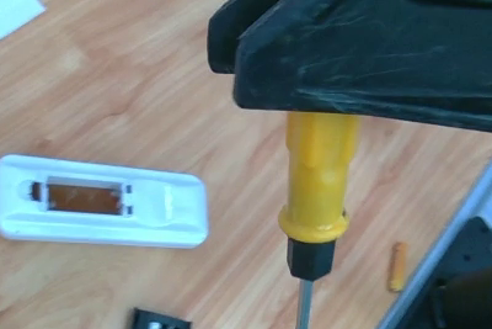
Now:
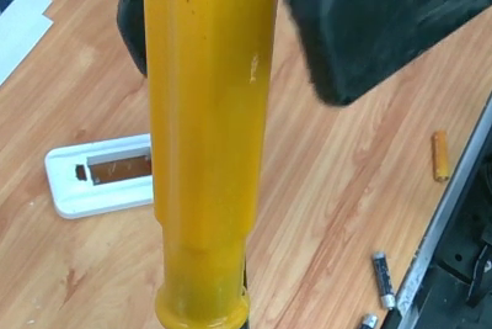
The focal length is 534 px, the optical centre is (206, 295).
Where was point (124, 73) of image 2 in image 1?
[110, 91]
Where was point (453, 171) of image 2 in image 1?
[404, 286]
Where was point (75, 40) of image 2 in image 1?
[65, 37]
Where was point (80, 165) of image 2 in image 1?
[37, 183]
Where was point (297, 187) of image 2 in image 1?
[258, 264]
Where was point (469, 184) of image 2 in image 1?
[417, 302]
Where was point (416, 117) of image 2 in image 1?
[384, 222]
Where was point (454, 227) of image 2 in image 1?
out of view
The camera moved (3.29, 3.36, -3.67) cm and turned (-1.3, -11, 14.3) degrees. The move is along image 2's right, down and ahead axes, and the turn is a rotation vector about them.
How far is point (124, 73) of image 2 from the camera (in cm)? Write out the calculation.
Same point in image 1: (110, 91)
Lens distortion: small
Corrected for the turn = (110, 91) rotated by (1.3, 11, -14.3) degrees = (164, 99)
Disparity in x = 164 - 124 = 40 px
Pixels from centre = 164 - 206 = -42 px
Depth = (focal length * move right - pixels from centre * move ahead) / disparity = (534 * 3.29 - (-42) * (-3.67)) / 40 = (1756.86 - 154.14) / 40 = 1602.72 / 40 = 40.1 cm
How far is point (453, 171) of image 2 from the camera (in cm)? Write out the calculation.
Same point in image 1: (404, 286)
Lens distortion: small
Corrected for the turn = (404, 286) rotated by (1.3, 11, -14.3) degrees = (519, 205)
Disparity in x = 519 - 453 = 66 px
Pixels from centre = 519 - 206 = 313 px
Depth = (focal length * move right - pixels from centre * move ahead) / disparity = (534 * 3.29 - 313 * (-3.67)) / 66 = (1756.86 - (-1148.71)) / 66 = 2905.57 / 66 = 44.0 cm
